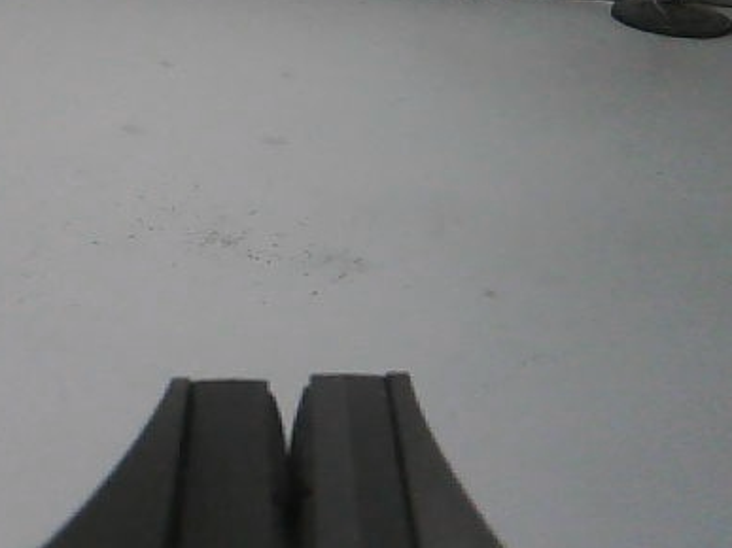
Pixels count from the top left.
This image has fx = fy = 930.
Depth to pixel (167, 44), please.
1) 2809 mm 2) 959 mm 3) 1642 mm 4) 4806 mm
1)
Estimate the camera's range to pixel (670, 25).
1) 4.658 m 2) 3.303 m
2)
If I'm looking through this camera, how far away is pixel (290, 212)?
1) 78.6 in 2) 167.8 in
1)
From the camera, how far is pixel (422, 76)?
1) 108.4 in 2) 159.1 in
1)
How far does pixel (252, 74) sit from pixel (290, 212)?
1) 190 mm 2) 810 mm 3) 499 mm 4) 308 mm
2)
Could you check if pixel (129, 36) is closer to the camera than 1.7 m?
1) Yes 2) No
2)
